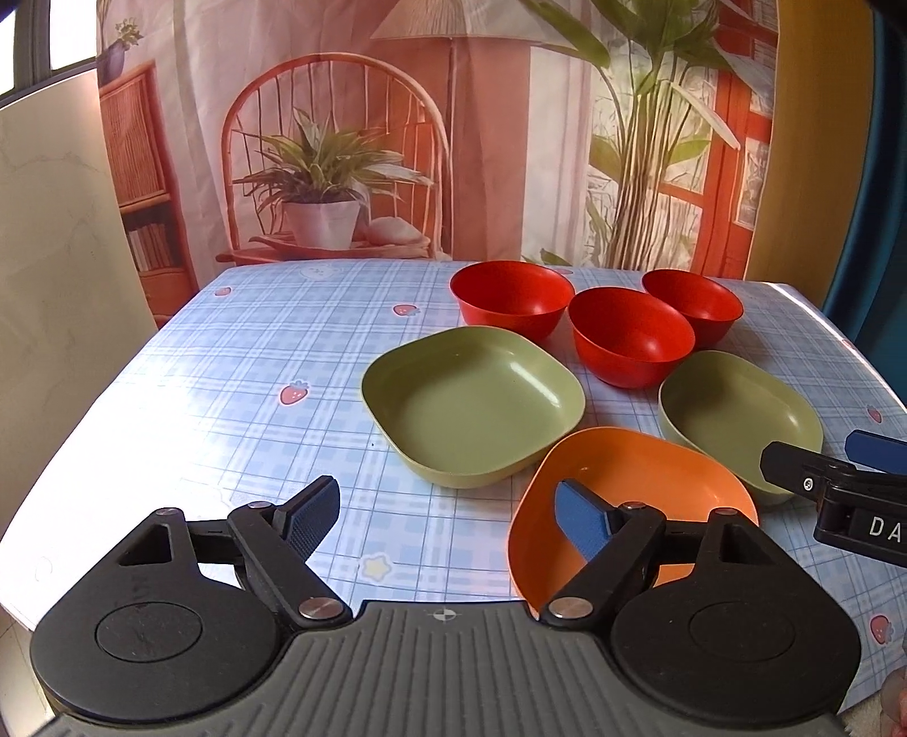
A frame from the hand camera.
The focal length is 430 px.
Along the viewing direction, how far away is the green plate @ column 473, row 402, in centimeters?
about 32.7 centimeters

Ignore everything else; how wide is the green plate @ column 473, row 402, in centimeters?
about 13.7 centimeters

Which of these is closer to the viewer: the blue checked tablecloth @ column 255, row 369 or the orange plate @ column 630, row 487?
the orange plate

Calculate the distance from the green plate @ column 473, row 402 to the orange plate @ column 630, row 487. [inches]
about 5.2 inches

